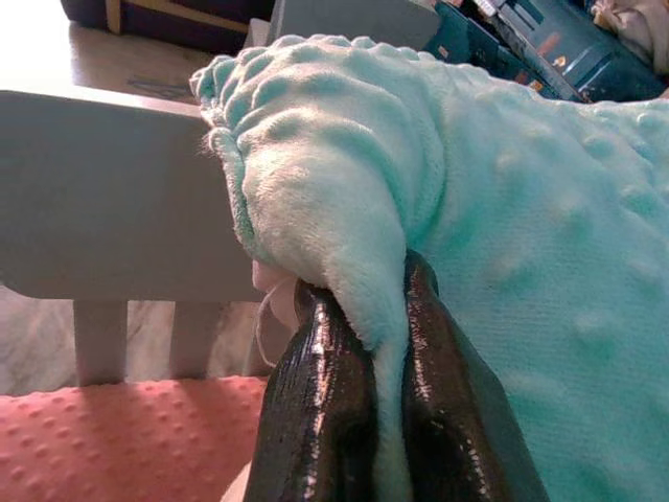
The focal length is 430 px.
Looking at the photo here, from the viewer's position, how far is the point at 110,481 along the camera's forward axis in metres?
0.352

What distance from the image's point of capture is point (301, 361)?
64mm

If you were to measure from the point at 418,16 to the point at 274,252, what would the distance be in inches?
38.93

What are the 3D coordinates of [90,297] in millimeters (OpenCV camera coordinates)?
(-219, 39, 371)

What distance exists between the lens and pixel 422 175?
0.349ft

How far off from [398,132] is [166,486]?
0.381 m

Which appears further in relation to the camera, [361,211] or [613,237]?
[613,237]

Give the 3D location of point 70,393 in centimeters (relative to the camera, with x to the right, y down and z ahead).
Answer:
(-26.1, 13.7, 41.0)

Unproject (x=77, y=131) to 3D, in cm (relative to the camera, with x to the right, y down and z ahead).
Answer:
(-17.9, -8.3, 28.9)

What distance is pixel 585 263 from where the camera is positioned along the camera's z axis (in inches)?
4.20

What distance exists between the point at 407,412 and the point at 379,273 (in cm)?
2.1

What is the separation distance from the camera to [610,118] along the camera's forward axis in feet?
0.567

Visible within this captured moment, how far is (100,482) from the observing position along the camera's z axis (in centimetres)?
35.0

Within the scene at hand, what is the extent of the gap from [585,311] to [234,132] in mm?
102

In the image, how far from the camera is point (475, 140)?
0.117 m

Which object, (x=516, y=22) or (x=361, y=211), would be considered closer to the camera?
(x=361, y=211)

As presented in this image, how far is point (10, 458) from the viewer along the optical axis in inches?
13.87

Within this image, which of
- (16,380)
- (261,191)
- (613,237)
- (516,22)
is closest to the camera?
(261,191)

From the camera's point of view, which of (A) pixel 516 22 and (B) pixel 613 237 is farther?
(A) pixel 516 22

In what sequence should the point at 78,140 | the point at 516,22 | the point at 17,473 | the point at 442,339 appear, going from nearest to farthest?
1. the point at 442,339
2. the point at 78,140
3. the point at 17,473
4. the point at 516,22

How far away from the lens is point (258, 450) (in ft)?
0.202

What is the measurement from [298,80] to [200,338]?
1.237 feet

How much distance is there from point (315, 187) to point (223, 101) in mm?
94
